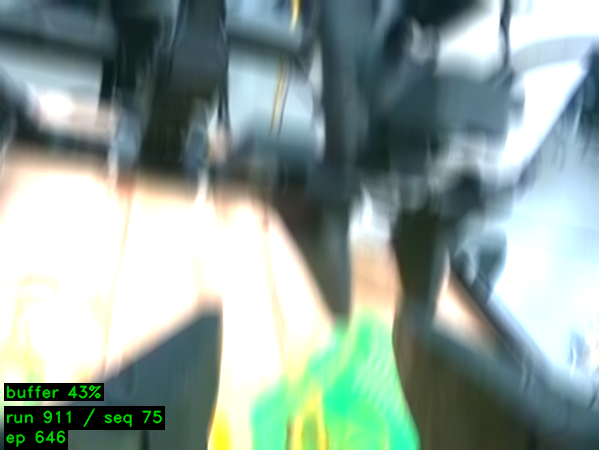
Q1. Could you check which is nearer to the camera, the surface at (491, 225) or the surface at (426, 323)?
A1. the surface at (426, 323)

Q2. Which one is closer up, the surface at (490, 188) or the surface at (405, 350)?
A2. the surface at (405, 350)

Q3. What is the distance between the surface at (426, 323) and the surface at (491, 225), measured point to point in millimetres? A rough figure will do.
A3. 3383 mm

